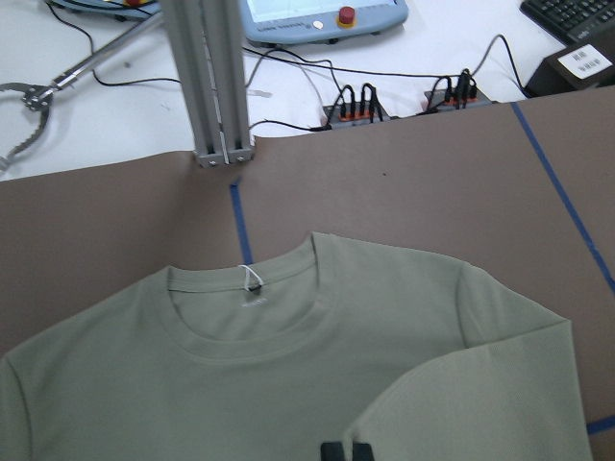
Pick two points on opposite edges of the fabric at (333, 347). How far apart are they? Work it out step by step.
Physical size ≈ 56.1 cm
Opposite edges: (17, 347), (572, 347)
Apparent size = 572 - 17 = 555 px
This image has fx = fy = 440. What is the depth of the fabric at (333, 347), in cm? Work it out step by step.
Distance = focal length · physical size / apparent size = 440 · 56.1 / 555 = 44.5 cm
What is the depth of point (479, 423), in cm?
42.3
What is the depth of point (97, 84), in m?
0.715
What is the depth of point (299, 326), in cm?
45.8
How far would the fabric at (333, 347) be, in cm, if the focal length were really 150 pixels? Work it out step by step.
Distance = focal length · physical size / apparent size = 150 · 56.1 / 555 = 15.2 cm
